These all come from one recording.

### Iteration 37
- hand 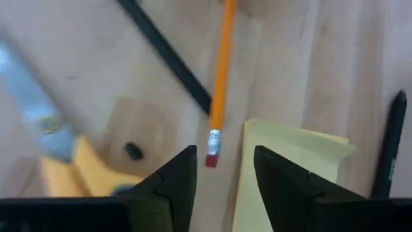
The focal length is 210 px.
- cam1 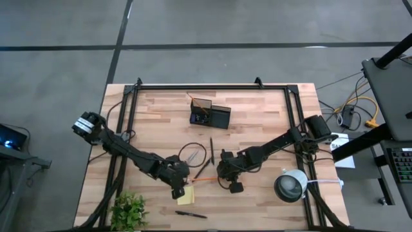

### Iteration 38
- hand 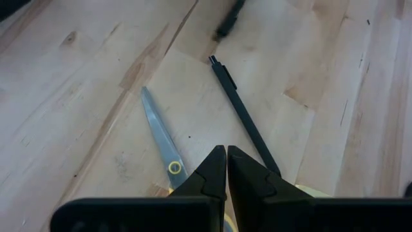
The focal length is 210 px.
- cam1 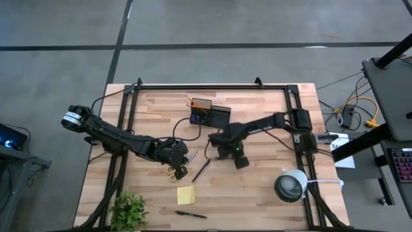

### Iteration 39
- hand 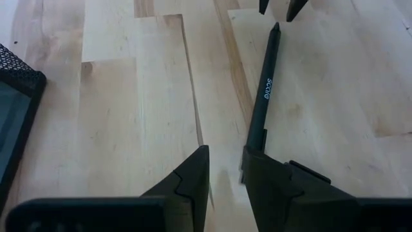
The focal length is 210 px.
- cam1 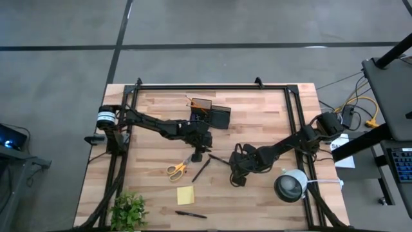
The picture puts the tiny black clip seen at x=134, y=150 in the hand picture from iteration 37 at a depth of 13 centimetres.
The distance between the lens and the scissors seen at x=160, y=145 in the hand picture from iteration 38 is 19 centimetres.
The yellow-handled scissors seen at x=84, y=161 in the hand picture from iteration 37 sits 12 centimetres from the camera.
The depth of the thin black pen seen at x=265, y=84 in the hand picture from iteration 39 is 17 centimetres.
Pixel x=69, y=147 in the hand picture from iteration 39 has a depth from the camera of 15 centimetres.
